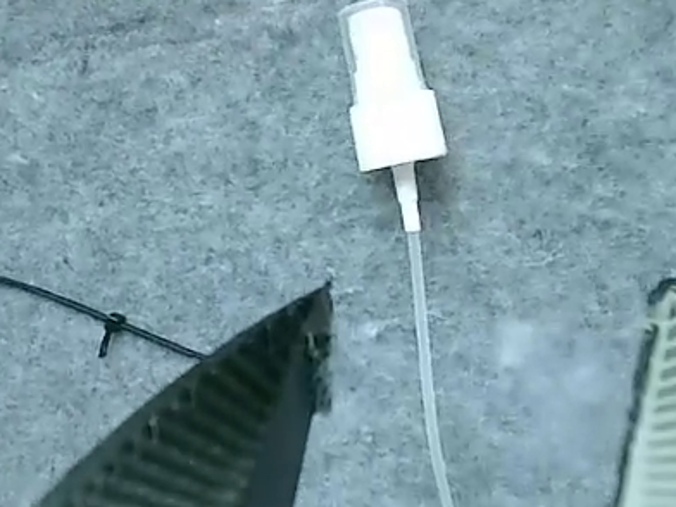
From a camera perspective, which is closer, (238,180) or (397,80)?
(397,80)

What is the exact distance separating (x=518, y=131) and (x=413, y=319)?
0.058m

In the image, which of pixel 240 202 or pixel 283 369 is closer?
pixel 283 369

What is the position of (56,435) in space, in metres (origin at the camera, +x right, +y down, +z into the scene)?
(-0.088, 0.056, 0.250)

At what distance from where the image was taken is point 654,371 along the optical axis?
0.107 m

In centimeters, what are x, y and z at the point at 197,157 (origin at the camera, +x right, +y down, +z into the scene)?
(-4.0, -2.7, 22.0)

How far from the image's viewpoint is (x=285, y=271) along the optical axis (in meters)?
0.220

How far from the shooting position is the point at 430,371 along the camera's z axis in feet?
0.706

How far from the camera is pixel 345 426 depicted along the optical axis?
22.4 cm

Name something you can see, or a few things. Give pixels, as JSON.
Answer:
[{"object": "black cable tie", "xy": [112, 321]}]

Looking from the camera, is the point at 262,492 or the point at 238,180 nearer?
the point at 262,492

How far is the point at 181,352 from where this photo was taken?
0.764 feet

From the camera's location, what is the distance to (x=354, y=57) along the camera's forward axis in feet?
0.628

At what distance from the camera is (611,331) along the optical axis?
201 millimetres

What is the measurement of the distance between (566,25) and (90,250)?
0.149 meters

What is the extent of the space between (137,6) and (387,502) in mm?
156

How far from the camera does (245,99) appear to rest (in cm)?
21.3

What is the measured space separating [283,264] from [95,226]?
5.9 cm
